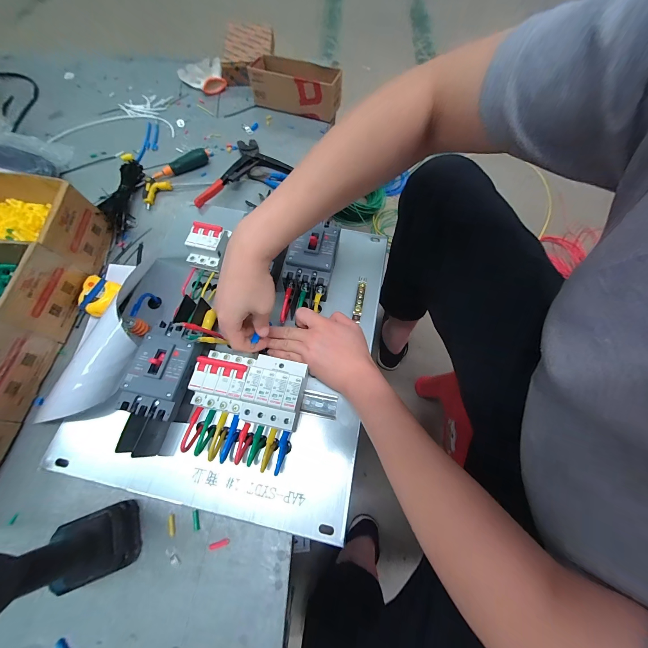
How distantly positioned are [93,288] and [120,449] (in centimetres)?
30.3

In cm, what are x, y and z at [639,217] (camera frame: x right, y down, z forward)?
(23.5, -7.9, 20.5)

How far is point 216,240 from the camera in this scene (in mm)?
448

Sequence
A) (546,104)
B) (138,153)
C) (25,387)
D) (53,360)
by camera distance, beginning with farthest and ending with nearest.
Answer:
(138,153) → (53,360) → (25,387) → (546,104)

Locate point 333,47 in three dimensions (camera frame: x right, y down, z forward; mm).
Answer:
(71, -1979, 1971)

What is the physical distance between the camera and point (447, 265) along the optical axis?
0.580 metres

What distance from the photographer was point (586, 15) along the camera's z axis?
19.1 centimetres

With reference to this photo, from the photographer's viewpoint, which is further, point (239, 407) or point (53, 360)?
point (53, 360)

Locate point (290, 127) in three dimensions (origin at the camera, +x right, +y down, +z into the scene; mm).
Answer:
(-88, -515, 723)

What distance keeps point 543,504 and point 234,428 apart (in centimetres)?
38.4

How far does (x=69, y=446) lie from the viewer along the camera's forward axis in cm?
39.8

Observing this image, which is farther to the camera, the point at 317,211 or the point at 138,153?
the point at 138,153

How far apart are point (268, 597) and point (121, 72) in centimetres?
135.0

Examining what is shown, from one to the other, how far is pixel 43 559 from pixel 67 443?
170 millimetres

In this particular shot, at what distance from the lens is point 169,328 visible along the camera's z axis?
1.339 feet

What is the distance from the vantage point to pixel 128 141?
2.339ft

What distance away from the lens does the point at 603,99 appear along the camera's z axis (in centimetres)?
19.2

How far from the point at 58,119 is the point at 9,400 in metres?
0.832

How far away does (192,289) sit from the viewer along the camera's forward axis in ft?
1.607

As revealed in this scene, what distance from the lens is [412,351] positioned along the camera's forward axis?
0.927m

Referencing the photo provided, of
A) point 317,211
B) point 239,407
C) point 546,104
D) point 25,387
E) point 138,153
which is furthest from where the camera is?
point 138,153

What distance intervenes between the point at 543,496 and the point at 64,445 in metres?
0.624

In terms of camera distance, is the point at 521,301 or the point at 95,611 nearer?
the point at 95,611
